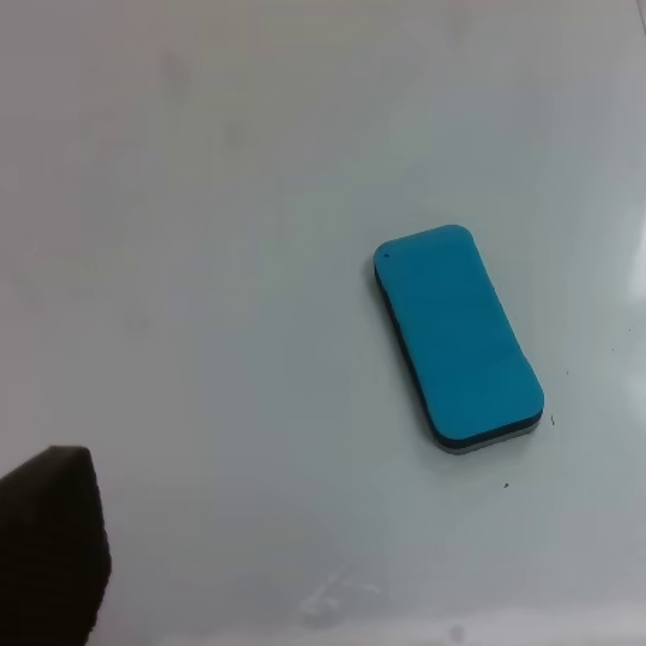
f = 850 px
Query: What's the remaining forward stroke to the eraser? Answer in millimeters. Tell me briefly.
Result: Around 254 millimeters forward.
